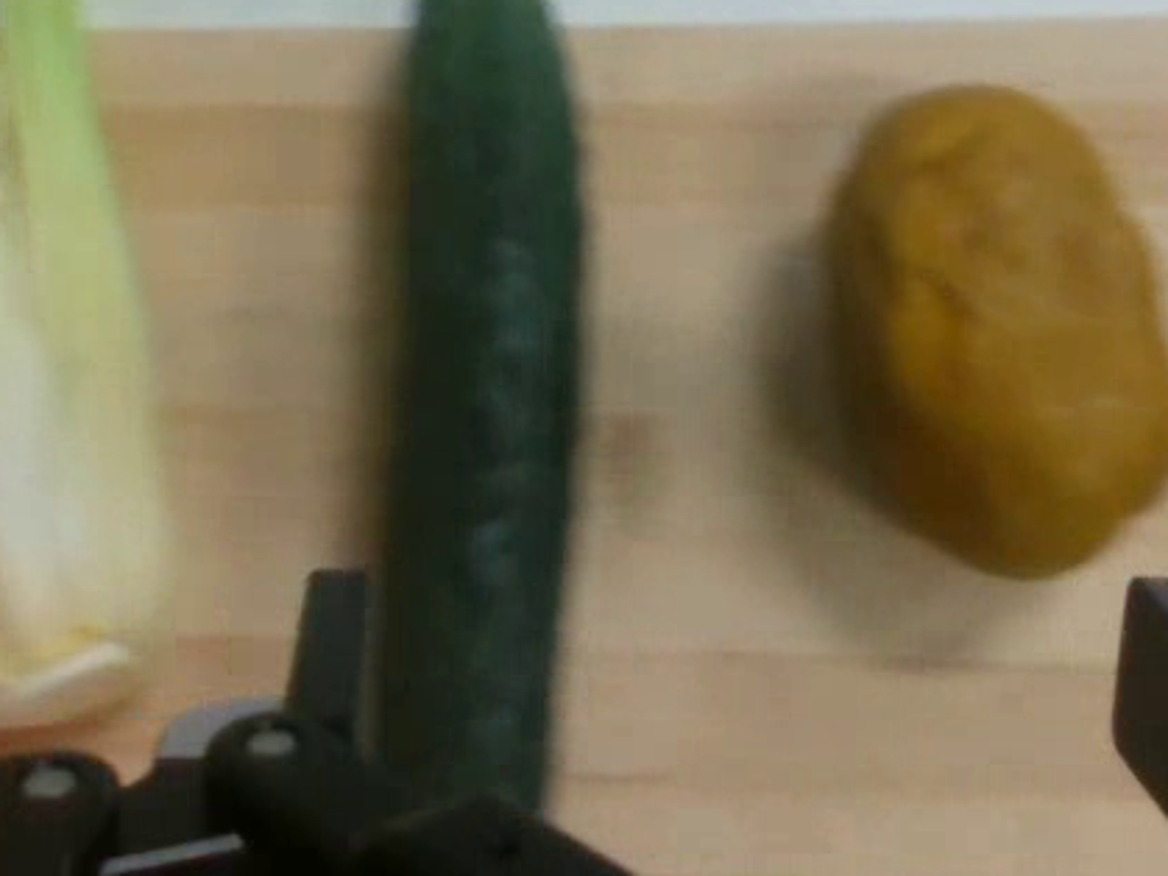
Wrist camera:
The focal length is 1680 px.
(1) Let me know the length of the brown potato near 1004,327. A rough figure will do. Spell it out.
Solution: Nine centimetres.
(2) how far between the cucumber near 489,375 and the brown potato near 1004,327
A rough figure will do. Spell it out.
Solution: Nine centimetres.
